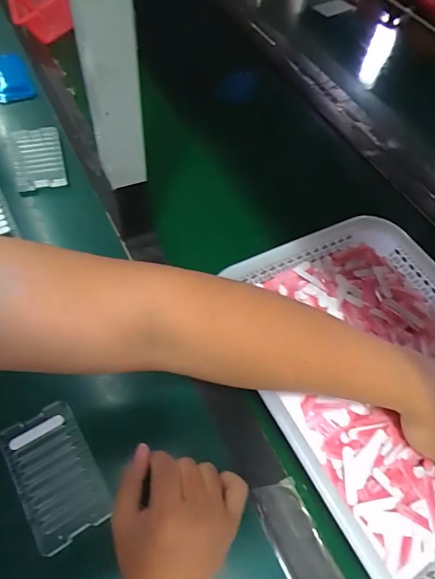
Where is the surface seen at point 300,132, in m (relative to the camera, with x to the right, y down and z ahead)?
(0.161, -0.302, 0.771)

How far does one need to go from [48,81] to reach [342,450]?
0.75 m

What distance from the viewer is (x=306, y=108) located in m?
0.77

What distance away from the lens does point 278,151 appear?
0.80m

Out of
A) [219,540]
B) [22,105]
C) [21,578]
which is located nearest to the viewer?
[219,540]

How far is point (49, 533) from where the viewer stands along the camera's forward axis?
1.124 ft

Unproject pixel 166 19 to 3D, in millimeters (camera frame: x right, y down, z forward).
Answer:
(-109, -576, 868)

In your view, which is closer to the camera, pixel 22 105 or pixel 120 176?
pixel 120 176

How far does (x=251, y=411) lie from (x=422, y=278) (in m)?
0.26

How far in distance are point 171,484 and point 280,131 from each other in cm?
67.1

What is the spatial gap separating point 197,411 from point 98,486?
5.09 inches

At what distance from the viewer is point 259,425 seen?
433mm

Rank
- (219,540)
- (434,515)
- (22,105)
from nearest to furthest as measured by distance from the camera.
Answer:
(219,540)
(434,515)
(22,105)

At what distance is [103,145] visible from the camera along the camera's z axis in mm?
417

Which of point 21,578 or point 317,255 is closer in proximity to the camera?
point 21,578

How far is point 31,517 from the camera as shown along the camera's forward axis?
0.35 m

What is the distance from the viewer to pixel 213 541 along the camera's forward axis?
11.70 inches

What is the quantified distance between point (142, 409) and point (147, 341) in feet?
0.73

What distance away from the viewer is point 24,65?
713 mm

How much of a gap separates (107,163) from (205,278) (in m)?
0.23

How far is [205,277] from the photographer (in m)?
0.28

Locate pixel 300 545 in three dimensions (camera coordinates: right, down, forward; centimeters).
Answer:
(7.7, 23.6, 35.6)

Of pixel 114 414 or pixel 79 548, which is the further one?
pixel 114 414
